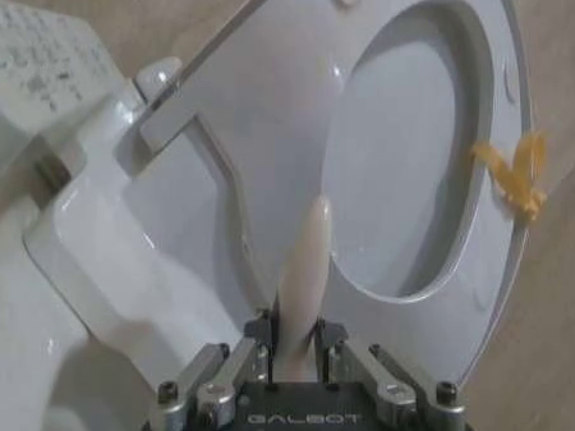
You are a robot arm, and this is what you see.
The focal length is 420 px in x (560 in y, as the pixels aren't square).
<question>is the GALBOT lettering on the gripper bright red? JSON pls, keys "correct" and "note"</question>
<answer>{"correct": false, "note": "The GALBOT lettering is grey, not bright red."}</answer>
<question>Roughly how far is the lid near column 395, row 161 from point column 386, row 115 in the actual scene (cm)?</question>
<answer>Roughly 3.8 centimetres.</answer>
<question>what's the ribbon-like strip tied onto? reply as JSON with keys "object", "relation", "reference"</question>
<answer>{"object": "ribbon-like strip", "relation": "tied on the edge of", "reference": "toilet seat"}</answer>
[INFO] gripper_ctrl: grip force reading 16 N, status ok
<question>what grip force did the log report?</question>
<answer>16 N</answer>
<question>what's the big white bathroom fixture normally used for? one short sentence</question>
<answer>It's used for disposing of human waste by flushing it away.</answer>
